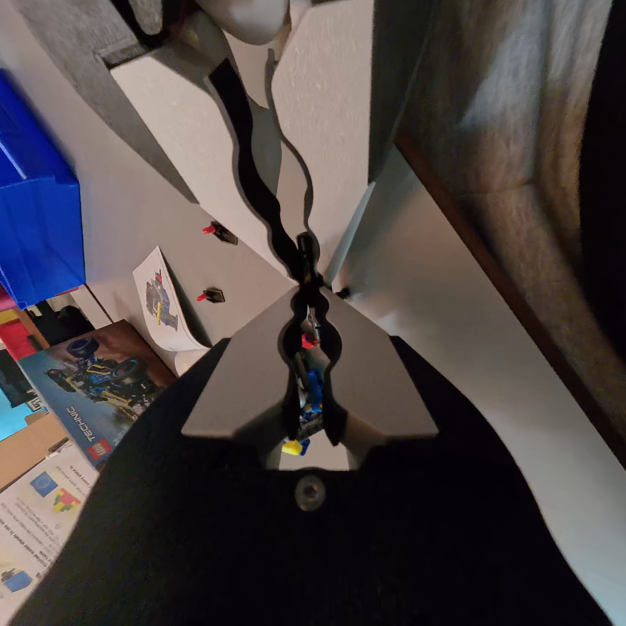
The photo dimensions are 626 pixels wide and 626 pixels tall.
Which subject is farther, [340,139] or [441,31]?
[441,31]

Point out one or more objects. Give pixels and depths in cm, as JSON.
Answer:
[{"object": "blue bin", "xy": [37, 216], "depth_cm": 33.8}]

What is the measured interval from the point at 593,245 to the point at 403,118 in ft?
0.39

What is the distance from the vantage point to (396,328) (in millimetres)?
161

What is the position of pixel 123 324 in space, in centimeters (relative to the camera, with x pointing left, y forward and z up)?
(32.9, 45.6, -2.1)

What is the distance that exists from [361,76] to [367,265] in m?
0.10

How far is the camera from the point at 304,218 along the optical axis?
0.10 m

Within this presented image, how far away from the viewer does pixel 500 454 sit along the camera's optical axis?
0.198 ft

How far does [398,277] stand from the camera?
14.7 cm

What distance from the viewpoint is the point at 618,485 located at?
12.5 centimetres

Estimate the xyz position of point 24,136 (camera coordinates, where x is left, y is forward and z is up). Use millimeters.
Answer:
(346, 315, 211)

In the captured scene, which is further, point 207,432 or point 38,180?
point 38,180

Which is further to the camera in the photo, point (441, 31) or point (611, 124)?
point (441, 31)

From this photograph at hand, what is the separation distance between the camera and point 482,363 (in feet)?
0.46

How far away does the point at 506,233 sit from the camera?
0.14 m

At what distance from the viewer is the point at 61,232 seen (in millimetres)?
385

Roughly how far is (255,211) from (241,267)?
13.2cm

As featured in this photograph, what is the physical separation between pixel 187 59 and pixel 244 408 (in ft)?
0.30
